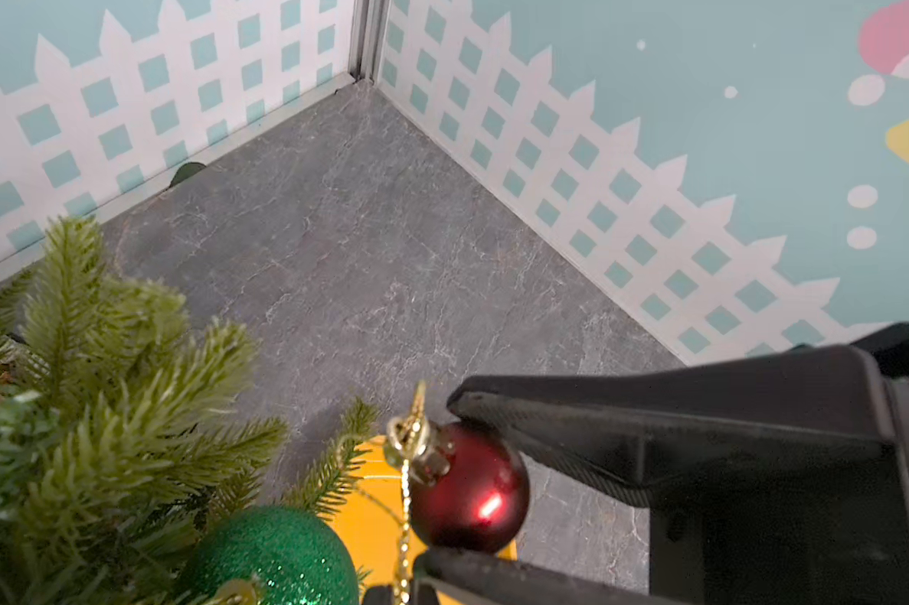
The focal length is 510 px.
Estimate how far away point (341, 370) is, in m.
0.527
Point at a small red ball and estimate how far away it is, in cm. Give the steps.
Pixel: (467, 509)
Opposite edges: (433, 481), (529, 494)
Size in the image = sqrt((529 - 433)**2 + (494 - 481)**2) = 97 px
Real size ~ 2.1 cm
Distance = focal length * real size / size in the image = 510 * 2.1 / 97 = 11.0 cm
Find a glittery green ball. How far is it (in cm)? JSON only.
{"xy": [273, 544], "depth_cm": 14.9}
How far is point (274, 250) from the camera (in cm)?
57.2
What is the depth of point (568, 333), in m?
0.607
